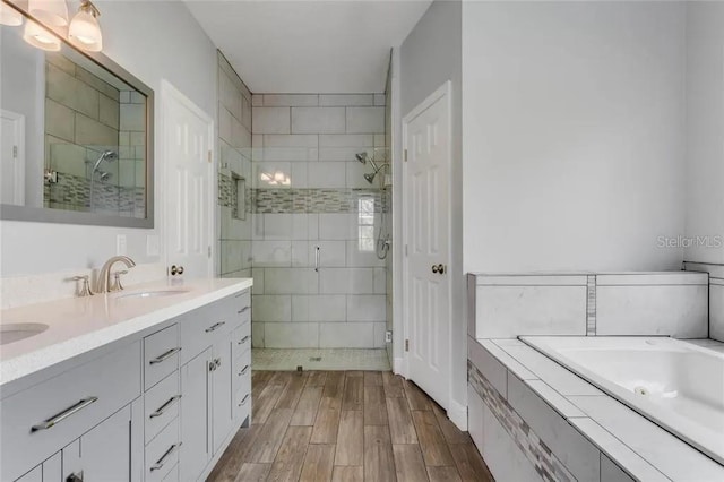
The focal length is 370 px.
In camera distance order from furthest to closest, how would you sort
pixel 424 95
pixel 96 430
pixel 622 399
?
pixel 424 95 → pixel 622 399 → pixel 96 430

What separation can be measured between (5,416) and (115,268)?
1.13 meters

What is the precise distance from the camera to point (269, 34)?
2828mm

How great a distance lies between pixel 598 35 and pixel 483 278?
157cm

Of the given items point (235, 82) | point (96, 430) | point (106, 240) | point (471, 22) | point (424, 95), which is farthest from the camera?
point (235, 82)

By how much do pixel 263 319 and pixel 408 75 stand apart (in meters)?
2.48

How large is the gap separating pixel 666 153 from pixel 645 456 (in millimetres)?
1996

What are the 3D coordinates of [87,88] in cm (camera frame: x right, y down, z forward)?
(-119, -66, 161)

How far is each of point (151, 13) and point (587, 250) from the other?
2.80 meters

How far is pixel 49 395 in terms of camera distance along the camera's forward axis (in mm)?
802

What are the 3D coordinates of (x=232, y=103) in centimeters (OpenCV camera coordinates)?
(-115, -122, 331)

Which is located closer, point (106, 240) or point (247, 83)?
point (106, 240)

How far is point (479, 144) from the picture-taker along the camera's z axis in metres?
2.11

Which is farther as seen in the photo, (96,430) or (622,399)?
(622,399)

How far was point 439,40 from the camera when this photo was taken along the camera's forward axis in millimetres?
2373

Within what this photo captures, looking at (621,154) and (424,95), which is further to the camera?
(424,95)

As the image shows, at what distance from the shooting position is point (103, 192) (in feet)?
5.50

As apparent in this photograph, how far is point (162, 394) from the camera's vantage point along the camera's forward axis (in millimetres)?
1245

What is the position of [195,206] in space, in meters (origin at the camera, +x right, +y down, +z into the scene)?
(-1.15, -0.24, 2.57)

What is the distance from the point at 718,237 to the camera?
1.99 m

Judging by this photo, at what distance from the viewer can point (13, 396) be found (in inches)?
28.3

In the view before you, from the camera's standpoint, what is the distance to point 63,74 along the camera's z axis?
147cm

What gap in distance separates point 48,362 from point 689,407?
2.30 meters
